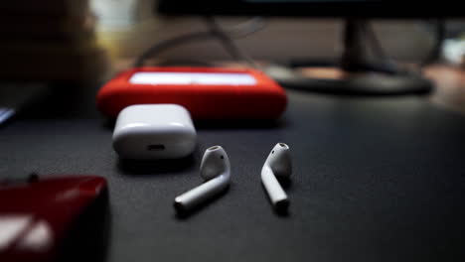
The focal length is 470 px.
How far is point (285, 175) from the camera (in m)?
0.23
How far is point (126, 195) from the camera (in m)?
0.22
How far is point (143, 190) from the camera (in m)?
0.22
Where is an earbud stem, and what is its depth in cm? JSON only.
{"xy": [202, 193], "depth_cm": 21.0}
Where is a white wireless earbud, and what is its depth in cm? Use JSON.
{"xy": [274, 171], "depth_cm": 23.3}
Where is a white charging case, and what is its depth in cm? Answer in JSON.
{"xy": [154, 132], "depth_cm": 23.6}
